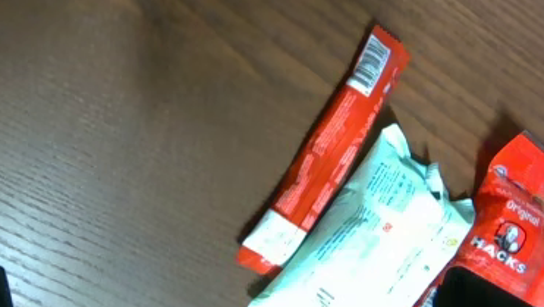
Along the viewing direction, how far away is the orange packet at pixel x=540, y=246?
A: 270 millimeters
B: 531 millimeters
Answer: A
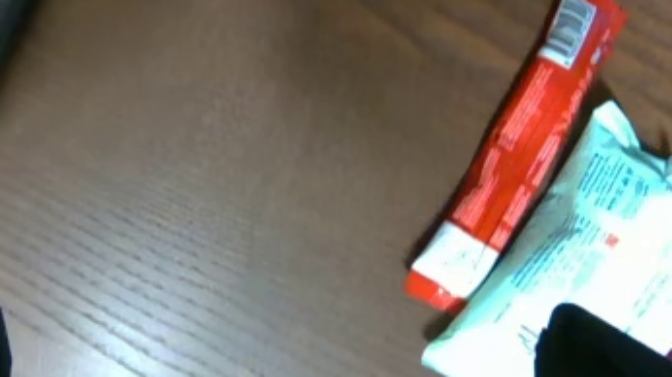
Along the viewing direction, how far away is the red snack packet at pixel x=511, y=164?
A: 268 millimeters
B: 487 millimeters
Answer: A
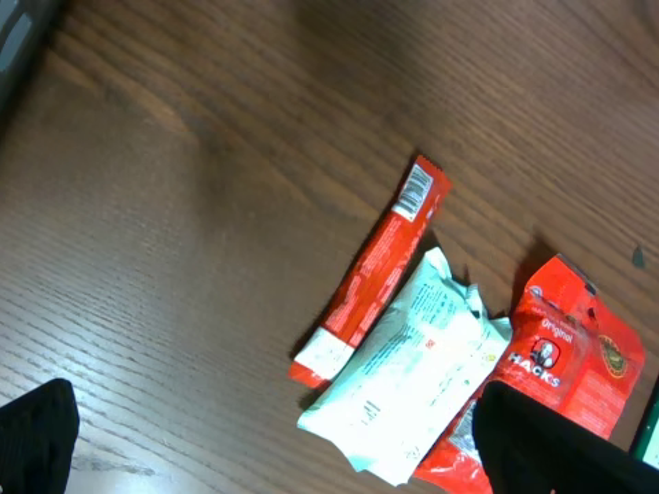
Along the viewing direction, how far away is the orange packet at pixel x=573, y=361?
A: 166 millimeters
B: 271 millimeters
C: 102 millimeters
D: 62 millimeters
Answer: B
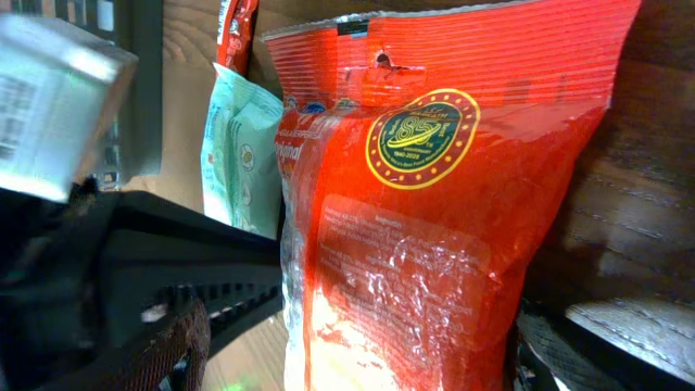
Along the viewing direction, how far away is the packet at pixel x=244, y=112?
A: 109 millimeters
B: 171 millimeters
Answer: B
